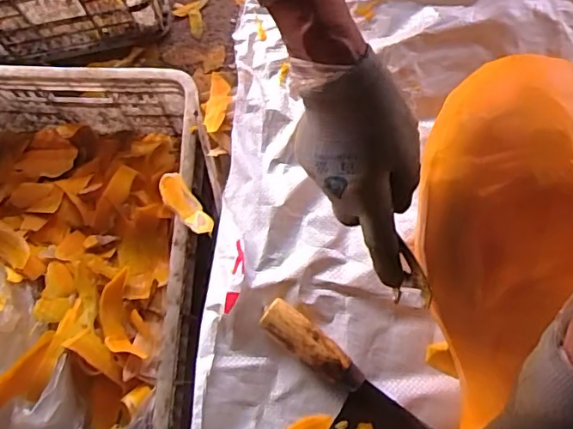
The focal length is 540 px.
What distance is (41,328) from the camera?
0.683m

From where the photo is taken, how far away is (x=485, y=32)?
0.551 m

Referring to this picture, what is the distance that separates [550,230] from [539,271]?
28 mm

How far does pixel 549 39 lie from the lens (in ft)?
1.828

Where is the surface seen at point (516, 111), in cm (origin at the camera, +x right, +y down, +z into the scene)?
(16.5, -7.5, 38.4)

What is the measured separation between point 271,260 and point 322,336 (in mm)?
84

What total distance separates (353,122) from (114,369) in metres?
0.507

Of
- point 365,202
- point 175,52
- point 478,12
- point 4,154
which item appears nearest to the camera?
point 365,202

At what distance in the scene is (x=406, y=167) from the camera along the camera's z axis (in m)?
0.370

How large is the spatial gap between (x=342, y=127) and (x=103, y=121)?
0.559 meters

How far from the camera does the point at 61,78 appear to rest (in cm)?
69.3

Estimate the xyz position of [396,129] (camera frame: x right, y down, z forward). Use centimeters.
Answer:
(7.3, -5.8, 35.8)

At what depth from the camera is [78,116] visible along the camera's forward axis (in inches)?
31.37

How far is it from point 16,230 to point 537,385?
0.653 metres

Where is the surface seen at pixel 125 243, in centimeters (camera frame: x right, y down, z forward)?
(-22.4, 3.6, 76.1)

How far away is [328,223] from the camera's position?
20.60 inches

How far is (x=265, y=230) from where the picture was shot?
0.515m

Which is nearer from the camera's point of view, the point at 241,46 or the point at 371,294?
the point at 371,294

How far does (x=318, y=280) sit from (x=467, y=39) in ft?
0.970

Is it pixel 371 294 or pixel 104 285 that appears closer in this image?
pixel 371 294

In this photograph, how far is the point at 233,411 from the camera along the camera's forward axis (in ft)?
1.522

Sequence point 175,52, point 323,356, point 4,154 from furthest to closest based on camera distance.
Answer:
point 175,52 → point 4,154 → point 323,356
